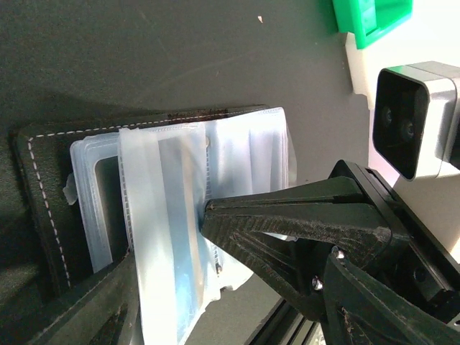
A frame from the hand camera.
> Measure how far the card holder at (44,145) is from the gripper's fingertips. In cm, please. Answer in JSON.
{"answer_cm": 7.2}
